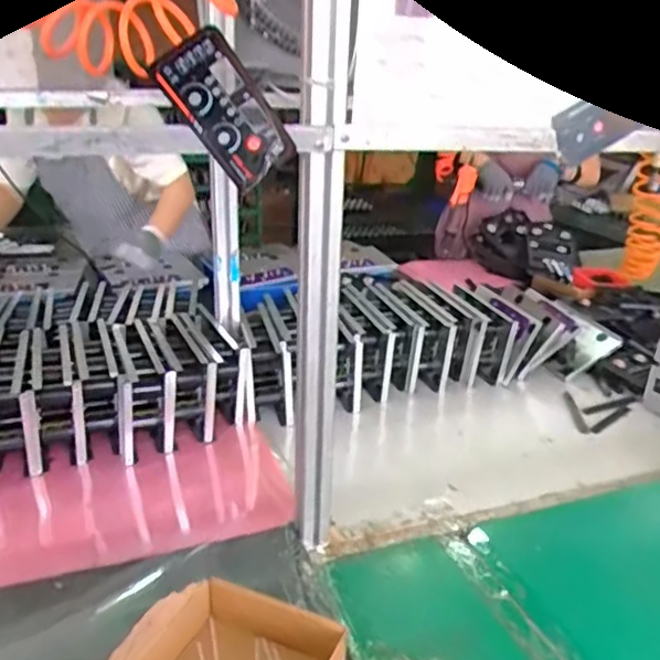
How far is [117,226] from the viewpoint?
1817 millimetres

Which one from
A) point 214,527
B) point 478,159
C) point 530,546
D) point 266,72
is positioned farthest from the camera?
point 478,159

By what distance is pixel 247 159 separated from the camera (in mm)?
670

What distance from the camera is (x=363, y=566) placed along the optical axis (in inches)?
33.71

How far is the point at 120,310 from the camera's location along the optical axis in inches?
49.78

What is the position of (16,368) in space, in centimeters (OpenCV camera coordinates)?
(-48.8, 5.9, 102.7)

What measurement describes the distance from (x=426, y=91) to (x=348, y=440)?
28.08 inches

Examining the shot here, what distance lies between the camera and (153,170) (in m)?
1.745

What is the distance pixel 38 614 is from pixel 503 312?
99.1cm

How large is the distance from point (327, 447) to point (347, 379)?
384 mm

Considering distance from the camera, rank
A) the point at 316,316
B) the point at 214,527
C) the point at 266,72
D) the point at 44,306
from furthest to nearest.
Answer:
the point at 44,306
the point at 266,72
the point at 214,527
the point at 316,316

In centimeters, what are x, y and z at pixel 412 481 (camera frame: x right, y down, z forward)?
(16.3, 30.2, 131.4)

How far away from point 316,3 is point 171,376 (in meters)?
0.597

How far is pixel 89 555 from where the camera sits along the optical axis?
2.894ft

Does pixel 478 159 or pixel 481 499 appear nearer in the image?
pixel 481 499

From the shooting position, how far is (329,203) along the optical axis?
0.723 m

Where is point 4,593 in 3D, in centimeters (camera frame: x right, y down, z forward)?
(-38.8, 31.5, 79.0)

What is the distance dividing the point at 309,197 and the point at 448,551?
0.499 meters

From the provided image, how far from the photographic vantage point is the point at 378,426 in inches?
50.18

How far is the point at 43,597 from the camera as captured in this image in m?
0.816

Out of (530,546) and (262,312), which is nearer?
(530,546)

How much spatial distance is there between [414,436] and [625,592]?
53.4cm
